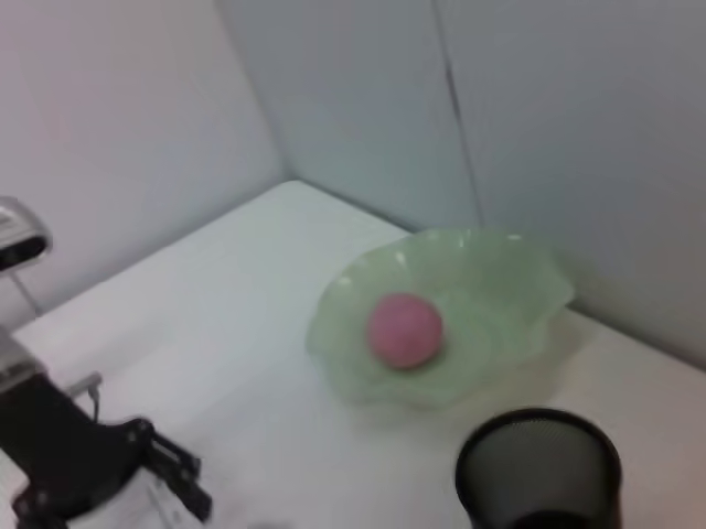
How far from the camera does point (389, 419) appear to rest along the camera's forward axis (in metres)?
0.531

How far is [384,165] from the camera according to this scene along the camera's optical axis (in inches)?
28.68

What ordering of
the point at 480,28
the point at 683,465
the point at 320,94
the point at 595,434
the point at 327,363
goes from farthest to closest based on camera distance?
the point at 320,94 > the point at 327,363 > the point at 480,28 > the point at 683,465 > the point at 595,434

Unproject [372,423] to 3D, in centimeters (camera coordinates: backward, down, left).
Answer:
(-53.3, 12.6, -1.0)

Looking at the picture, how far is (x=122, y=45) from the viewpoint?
0.794 meters

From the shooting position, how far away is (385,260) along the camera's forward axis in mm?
625

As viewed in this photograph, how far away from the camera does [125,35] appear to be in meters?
0.792

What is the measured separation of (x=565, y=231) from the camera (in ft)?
1.801

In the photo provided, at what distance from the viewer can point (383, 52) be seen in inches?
24.16

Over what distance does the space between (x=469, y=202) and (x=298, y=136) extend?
12.24 inches

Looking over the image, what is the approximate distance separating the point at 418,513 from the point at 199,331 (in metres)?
0.338

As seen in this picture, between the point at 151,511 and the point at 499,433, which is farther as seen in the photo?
the point at 151,511

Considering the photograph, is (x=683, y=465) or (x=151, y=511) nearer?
(x=683, y=465)

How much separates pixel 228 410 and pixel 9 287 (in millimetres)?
403

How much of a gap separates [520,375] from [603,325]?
0.086m

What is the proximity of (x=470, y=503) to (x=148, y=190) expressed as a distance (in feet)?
2.166

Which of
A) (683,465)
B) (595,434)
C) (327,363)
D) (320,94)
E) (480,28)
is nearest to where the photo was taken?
(595,434)

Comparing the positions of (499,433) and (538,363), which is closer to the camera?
(499,433)

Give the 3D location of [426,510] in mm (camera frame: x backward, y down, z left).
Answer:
(-456, 166, -45)

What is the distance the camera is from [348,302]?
0.604 meters

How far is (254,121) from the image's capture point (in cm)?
91.7

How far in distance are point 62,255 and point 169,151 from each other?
18.6cm

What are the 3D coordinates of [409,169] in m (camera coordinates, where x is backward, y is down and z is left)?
(-0.691, -0.101, -0.051)
